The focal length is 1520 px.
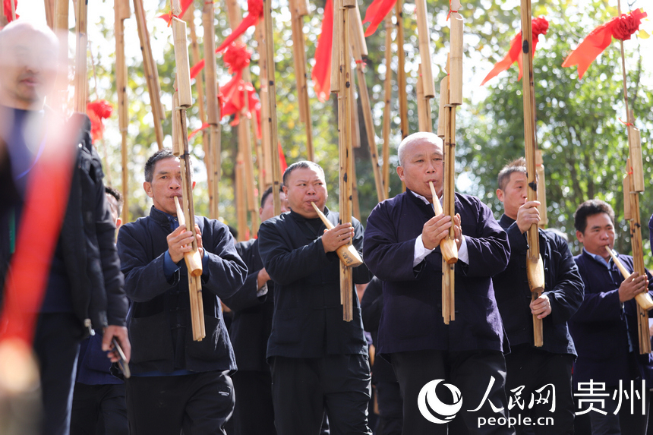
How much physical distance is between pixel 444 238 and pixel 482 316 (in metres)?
0.44

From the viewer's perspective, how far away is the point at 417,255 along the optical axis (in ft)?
19.6

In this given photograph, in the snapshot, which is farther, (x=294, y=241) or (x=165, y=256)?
(x=294, y=241)

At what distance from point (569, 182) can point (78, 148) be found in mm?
10503

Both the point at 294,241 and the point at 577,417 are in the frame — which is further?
the point at 577,417

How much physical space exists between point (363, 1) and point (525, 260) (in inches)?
493

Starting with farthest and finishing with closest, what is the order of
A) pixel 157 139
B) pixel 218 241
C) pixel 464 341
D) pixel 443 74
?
pixel 443 74, pixel 157 139, pixel 218 241, pixel 464 341

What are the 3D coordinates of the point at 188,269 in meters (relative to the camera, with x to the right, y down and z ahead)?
(-0.54, 0.21, 5.95)

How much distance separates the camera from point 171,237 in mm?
6078

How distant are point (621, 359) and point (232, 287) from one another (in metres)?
3.06

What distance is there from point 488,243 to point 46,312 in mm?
2479

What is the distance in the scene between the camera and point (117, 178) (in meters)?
32.6

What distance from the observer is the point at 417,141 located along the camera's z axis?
6598 millimetres

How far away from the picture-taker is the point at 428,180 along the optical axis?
653 centimetres

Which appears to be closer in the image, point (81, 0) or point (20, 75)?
point (20, 75)

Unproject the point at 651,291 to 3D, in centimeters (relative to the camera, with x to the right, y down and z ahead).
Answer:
(202, 46, 941)

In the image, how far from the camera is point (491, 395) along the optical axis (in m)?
5.86

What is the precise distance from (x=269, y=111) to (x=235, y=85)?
267cm

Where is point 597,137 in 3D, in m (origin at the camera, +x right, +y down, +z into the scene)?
(2.54, -0.75, 14.19)

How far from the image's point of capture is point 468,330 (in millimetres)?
6008

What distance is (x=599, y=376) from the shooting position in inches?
340

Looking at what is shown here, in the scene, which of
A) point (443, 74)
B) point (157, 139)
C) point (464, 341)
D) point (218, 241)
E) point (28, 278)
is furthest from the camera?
point (443, 74)

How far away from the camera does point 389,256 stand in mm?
6172
